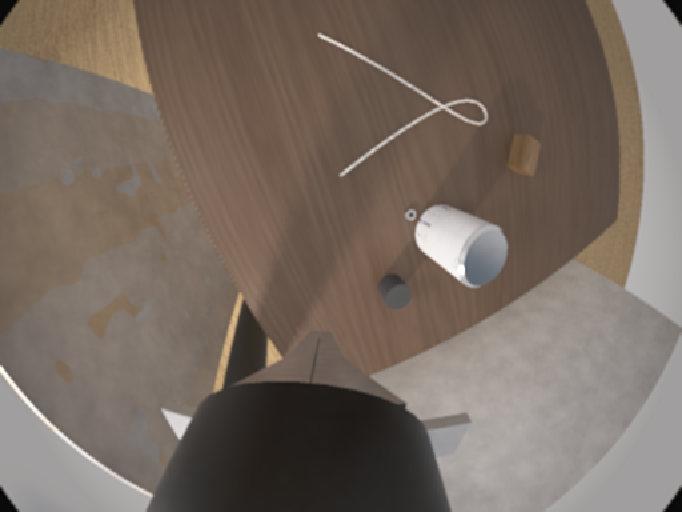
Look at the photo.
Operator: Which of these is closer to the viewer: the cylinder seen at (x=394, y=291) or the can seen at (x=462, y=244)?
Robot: That would be the can.
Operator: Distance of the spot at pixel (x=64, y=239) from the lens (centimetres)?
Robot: The camera is 23 centimetres from the spot at pixel (x=64, y=239).
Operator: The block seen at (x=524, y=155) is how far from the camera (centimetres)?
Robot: Its depth is about 29 centimetres.
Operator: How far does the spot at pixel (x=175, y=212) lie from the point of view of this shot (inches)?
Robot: It's roughly 26 inches from the lens.
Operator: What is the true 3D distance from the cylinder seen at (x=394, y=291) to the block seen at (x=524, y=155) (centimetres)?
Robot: The distance is about 29 centimetres.
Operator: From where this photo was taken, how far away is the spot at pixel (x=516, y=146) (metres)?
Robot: Roughly 0.31 metres.
